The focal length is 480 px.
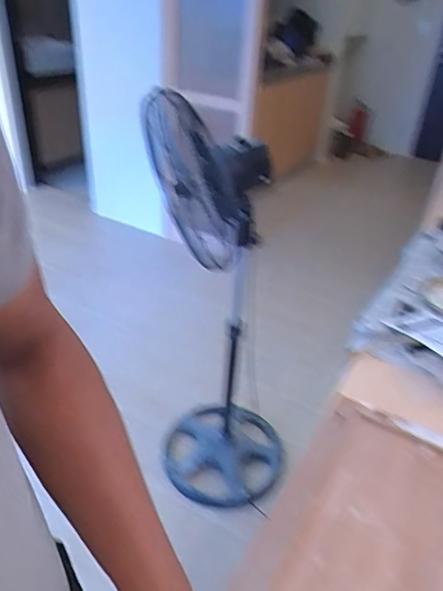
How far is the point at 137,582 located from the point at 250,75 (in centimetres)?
232.3

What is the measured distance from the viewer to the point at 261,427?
1.71 m

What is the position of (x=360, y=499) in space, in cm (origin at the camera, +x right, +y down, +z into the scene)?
(17.2, 25.3, 59.0)

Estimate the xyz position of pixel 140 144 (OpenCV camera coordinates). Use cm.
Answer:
(-47.9, -88.8, 280.2)

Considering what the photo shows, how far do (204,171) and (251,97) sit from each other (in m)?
1.44

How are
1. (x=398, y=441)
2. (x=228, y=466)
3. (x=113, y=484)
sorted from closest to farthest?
(x=113, y=484) → (x=398, y=441) → (x=228, y=466)

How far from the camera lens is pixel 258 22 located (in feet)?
7.23

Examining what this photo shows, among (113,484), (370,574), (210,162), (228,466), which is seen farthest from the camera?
(228,466)

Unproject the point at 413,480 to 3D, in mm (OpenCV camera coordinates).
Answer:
(250, 241, 619)

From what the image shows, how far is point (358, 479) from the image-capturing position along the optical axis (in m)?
0.61

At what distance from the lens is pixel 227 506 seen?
58.73 inches

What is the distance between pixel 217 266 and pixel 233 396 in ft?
2.48

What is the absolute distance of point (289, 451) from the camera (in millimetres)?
1679

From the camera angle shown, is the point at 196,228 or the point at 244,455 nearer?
the point at 196,228

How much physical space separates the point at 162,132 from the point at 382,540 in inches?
36.44

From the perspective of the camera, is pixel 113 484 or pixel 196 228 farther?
pixel 196 228

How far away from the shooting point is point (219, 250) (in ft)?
3.89

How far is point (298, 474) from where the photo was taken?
2.027ft

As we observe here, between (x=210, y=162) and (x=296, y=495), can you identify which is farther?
(x=210, y=162)

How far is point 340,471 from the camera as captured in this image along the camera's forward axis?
2.031 feet

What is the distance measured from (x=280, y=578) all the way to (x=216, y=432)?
1151mm

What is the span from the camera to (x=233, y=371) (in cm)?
185.2

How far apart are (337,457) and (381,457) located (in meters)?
0.06
